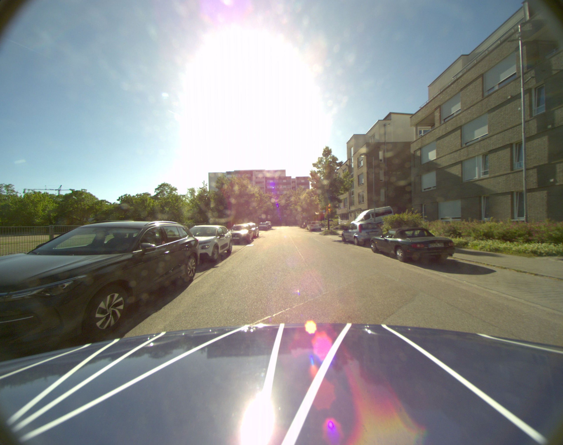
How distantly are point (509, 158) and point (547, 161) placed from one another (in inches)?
78.7

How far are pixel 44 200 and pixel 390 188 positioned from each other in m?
82.6

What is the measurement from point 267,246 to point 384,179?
2366cm

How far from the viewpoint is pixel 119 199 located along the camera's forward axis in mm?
52622

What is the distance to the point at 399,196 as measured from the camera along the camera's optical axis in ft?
95.2

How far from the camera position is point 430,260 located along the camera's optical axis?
6686mm

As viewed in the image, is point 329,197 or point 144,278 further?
point 329,197

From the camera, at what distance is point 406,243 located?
731 centimetres

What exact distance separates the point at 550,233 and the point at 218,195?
30.0m

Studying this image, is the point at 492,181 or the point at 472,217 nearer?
the point at 492,181

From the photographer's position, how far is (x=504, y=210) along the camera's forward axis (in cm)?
1309

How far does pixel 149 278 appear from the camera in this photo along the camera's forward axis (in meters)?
3.69

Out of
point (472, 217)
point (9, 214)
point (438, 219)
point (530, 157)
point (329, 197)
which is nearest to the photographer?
point (530, 157)

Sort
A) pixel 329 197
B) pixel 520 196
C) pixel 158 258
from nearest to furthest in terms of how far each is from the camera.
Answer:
pixel 158 258, pixel 520 196, pixel 329 197

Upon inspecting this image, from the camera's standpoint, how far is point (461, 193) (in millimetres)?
16122

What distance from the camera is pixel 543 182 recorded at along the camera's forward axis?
1108 cm

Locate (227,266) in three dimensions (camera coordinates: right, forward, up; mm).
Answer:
(-2210, 7906, -1654)

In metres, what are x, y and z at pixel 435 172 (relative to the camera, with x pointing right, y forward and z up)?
(14.71, 18.98, 5.02)

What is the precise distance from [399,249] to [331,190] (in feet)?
48.3

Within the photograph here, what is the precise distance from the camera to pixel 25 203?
158ft

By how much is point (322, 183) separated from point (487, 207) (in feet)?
42.7

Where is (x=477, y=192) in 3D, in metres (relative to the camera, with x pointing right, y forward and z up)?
(14.62, 14.84, 2.44)

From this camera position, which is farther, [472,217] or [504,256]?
[472,217]
